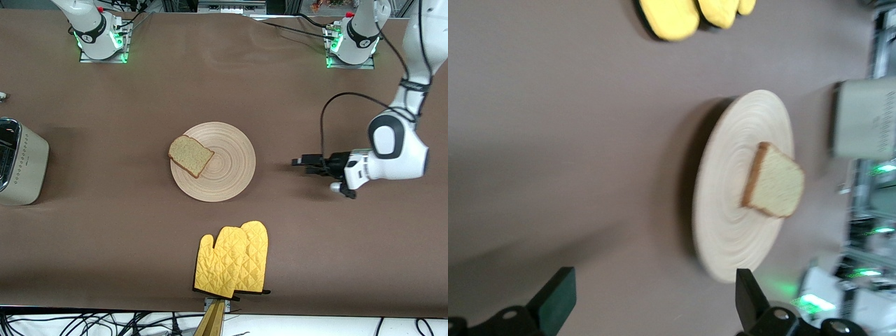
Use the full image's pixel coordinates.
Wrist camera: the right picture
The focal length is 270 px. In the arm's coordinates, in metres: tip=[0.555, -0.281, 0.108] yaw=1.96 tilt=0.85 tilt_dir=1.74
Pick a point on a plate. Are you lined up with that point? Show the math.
Plate: at (728, 210)
Where the gripper would land if lowered vertically: (565, 221)
Error right in the picture ~ 0.241 m
Error up in the picture ~ -0.062 m, ignoring height (the point only appears above the landing spot because of the viewpoint)
Picture right, in the arm's axes = (cos(yaw), sin(yaw)) = (cos(1.96), sin(1.96)) = (-0.379, 0.925)
Picture up, in the arm's axes = (-sin(yaw), cos(yaw)) = (-0.925, -0.379)
Move = error right * picture right + error up * picture up = 0.241 * (-0.379, 0.925) + (-0.062) * (-0.925, -0.379) = (-0.034, 0.246) m
New position = tip + move = (0.555, -0.281) + (-0.034, 0.246) = (0.521, -0.035) m
Length of the move = sqrt((-0.034)**2 + 0.246**2) = 0.248 m
Lined up (within 0.02 m)? 0.248 >= 0.02, so no
